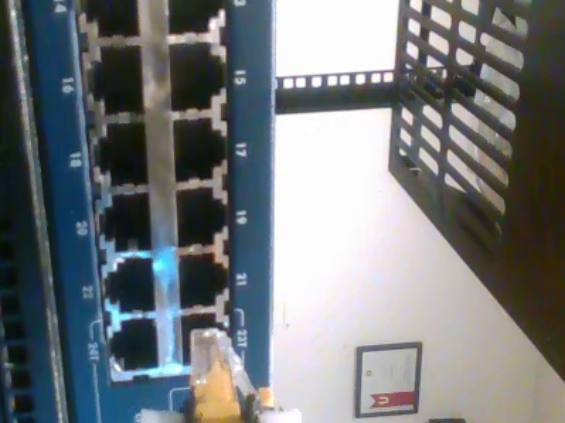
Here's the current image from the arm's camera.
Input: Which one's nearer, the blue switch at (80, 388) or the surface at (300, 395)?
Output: the blue switch at (80, 388)
